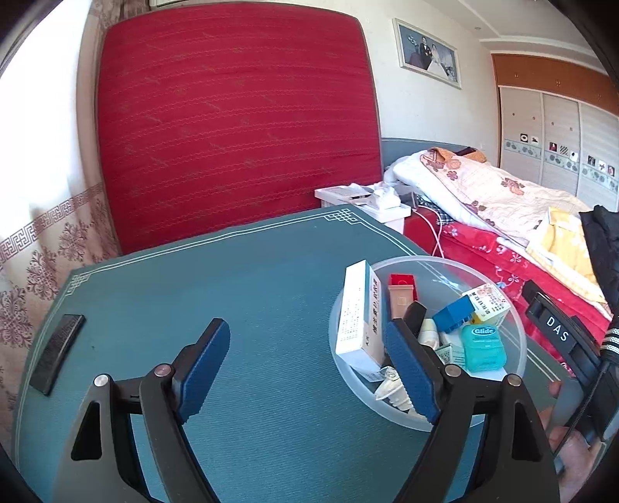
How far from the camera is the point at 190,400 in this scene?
0.204 feet

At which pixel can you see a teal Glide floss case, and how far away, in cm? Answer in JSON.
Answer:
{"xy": [483, 346], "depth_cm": 15.2}

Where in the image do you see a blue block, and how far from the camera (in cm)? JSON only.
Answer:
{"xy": [455, 313], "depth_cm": 18.3}

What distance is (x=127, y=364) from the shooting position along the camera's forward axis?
21.1cm

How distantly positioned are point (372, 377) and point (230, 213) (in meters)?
1.155

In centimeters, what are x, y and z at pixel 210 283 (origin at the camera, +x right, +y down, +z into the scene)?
(-14.6, 3.9, 35.1)

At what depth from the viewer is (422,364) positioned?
0.072m

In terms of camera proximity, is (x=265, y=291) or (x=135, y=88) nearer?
(x=265, y=291)

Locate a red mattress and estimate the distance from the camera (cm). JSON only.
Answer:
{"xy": [231, 115], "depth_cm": 102.6}

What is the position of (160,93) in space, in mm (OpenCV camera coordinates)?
(-716, -822, 808)

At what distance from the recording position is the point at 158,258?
42.7 cm

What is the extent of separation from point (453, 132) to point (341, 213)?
2542 mm

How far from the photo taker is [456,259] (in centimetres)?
117.3

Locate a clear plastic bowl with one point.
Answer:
(514,329)

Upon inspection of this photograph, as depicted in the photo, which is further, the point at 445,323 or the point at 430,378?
the point at 445,323

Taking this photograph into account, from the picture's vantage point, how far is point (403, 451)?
134 mm

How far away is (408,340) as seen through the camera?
8.7cm

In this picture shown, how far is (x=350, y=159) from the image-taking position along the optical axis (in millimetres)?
1416

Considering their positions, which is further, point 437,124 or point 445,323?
point 437,124

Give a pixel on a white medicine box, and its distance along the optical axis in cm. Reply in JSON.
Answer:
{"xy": [357, 313], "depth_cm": 19.6}

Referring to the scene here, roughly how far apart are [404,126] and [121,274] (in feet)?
7.347

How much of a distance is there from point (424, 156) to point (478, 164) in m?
0.406

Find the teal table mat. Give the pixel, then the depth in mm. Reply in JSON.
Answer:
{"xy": [231, 279], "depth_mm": 360}
